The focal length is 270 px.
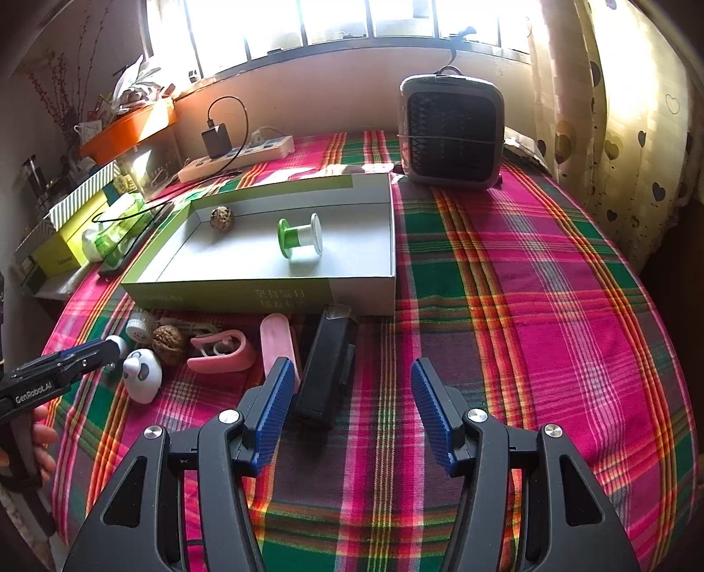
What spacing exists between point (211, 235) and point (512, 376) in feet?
1.012

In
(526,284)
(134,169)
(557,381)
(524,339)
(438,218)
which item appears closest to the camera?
(557,381)

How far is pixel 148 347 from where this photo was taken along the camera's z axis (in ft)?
0.587

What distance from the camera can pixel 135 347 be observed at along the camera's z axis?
0.180m

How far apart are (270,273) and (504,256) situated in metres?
0.195

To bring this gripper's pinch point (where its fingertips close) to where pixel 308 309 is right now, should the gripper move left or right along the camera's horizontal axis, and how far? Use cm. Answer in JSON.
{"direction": "left", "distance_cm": 2.8}

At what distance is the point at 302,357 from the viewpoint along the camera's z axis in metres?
0.162

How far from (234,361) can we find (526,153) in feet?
1.537

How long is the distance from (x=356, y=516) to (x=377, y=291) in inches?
4.83

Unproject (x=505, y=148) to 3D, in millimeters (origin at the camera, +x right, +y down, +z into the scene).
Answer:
(287, -272, 389)

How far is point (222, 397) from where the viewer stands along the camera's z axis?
0.147m

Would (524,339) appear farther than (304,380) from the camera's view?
Yes

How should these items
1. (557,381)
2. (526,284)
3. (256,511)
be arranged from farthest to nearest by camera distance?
1. (526,284)
2. (557,381)
3. (256,511)

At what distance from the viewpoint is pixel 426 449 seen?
0.382ft

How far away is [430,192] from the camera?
278mm

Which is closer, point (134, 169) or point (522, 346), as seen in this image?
point (522, 346)

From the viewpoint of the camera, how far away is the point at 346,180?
9.83 inches

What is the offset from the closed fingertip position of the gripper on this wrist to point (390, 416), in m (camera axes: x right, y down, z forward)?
(0.020, 0.027, 0.002)

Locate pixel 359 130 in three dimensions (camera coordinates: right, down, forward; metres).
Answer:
(0.019, -0.351, 0.502)

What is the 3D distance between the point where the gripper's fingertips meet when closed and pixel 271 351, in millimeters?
46

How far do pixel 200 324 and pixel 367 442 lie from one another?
14.1 centimetres

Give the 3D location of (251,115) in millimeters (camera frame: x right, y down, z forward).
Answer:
(-228, -418, 495)

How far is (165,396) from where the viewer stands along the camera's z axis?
0.487 ft

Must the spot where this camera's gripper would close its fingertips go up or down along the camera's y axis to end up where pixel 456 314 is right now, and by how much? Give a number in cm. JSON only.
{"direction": "up", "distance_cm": 2.4}

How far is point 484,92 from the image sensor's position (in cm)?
18.6

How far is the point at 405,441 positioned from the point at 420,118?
0.916 ft

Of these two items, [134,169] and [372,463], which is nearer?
[372,463]
